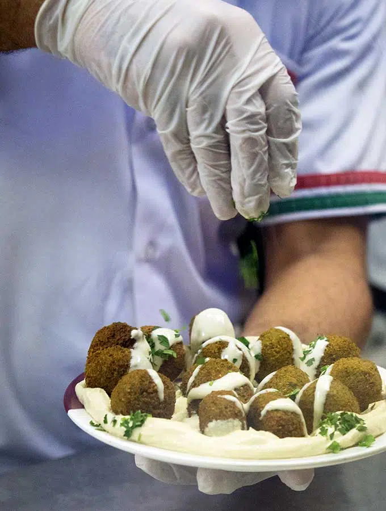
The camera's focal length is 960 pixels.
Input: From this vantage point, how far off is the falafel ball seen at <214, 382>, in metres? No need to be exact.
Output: approximately 0.65m
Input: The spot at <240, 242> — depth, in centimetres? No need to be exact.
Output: approximately 94cm
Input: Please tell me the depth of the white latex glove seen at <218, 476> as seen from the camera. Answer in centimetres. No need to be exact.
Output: approximately 60cm
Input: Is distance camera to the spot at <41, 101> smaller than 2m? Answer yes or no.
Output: yes
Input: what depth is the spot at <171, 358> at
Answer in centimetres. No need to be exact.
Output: approximately 72cm
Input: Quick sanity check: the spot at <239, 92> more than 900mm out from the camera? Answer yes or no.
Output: no
